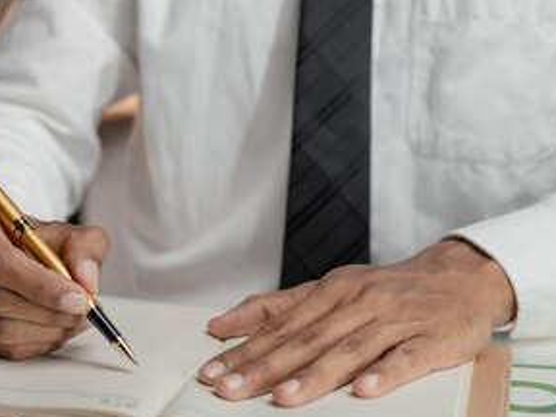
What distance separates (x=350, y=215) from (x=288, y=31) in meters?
0.22

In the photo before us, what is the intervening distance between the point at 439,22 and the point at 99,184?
493 mm

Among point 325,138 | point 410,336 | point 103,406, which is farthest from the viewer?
point 325,138

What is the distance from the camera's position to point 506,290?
888mm

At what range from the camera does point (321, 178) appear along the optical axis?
1.19 metres

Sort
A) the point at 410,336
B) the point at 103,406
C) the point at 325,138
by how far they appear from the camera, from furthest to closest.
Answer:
the point at 325,138 → the point at 410,336 → the point at 103,406

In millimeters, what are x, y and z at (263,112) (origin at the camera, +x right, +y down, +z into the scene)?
(-16, -103, 1291)

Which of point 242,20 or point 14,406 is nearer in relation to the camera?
point 14,406

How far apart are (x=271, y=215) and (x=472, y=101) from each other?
0.24 meters

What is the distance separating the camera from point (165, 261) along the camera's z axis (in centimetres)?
136

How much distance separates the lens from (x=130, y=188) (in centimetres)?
143

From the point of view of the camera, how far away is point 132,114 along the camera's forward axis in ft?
5.13

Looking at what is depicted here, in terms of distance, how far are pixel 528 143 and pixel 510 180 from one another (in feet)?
0.13

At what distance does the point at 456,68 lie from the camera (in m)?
1.22

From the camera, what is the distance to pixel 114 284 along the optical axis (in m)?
1.48

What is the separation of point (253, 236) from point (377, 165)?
0.54 feet

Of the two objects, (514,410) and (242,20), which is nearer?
(514,410)

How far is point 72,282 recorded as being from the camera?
0.77 metres

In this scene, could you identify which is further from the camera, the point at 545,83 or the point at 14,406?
the point at 545,83

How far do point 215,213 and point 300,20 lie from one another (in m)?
0.26

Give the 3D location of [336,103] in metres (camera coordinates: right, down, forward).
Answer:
(0.06, -0.10, 1.18)

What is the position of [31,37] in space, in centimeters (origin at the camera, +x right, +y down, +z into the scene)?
(-28, -19, 133)

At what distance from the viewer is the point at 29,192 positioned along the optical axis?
1151mm
